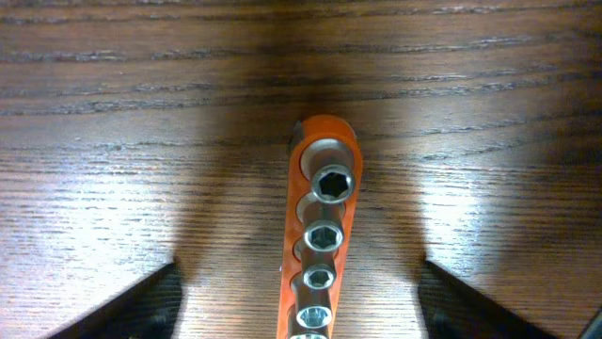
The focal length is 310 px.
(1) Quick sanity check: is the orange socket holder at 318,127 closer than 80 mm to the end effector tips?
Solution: yes
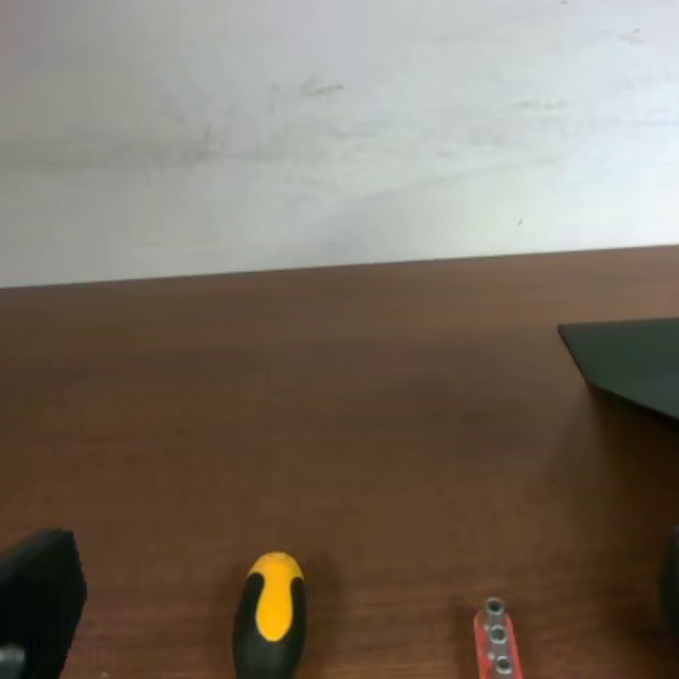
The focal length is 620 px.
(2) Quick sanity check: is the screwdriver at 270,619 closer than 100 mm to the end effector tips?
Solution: no
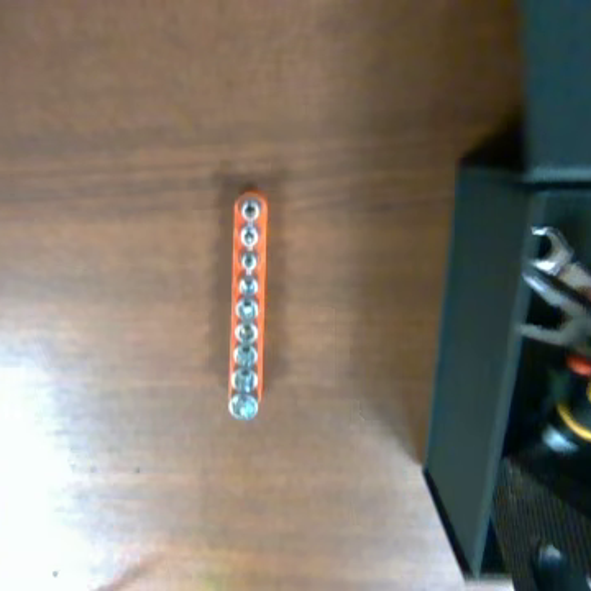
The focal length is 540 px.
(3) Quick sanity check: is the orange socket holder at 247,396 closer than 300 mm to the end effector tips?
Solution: yes
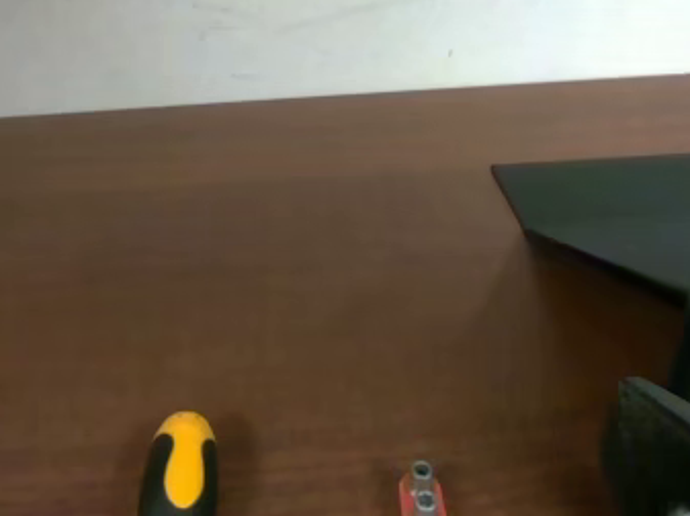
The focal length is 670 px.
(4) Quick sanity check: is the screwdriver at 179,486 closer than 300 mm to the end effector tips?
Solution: yes
